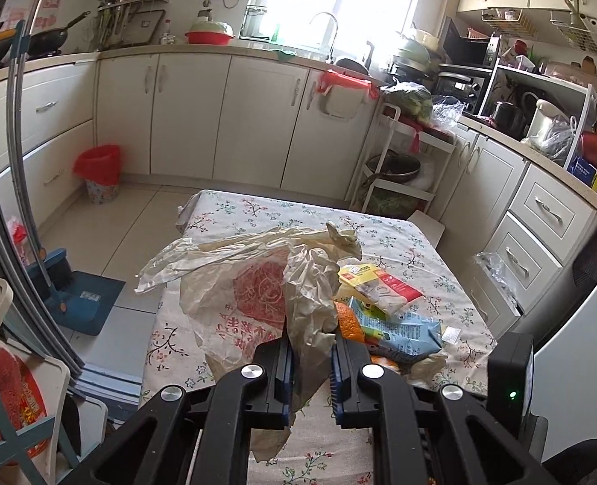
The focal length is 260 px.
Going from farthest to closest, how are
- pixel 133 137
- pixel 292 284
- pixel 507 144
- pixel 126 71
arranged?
pixel 133 137
pixel 126 71
pixel 507 144
pixel 292 284

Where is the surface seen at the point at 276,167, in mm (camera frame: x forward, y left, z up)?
(1326, 113, 389)

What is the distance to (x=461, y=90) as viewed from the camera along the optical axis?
116.5 centimetres

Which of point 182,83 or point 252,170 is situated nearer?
point 182,83

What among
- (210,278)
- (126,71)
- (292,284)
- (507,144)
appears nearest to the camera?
(292,284)

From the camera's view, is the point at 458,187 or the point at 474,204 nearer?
the point at 474,204

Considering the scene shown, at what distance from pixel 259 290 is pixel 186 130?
4.265ft

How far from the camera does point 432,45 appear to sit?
3.709ft

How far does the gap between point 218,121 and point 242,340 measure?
126.6cm

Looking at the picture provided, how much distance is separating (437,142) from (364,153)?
393 mm

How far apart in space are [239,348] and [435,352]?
0.791 feet

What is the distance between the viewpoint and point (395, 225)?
57.1 cm

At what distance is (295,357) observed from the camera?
90 mm

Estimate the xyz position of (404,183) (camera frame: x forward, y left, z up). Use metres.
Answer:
(1.157, -0.498, 0.285)

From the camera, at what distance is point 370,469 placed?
16.6cm

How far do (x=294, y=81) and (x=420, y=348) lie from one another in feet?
3.937

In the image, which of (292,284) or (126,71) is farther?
(126,71)

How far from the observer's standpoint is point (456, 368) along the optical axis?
27.9cm

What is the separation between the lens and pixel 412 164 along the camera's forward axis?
45.09 inches

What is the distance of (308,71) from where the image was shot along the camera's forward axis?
103.7 cm

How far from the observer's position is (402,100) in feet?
3.080

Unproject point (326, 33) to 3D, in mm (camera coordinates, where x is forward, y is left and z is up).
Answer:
(1292, -167, 1351)

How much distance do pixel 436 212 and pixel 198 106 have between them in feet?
4.220
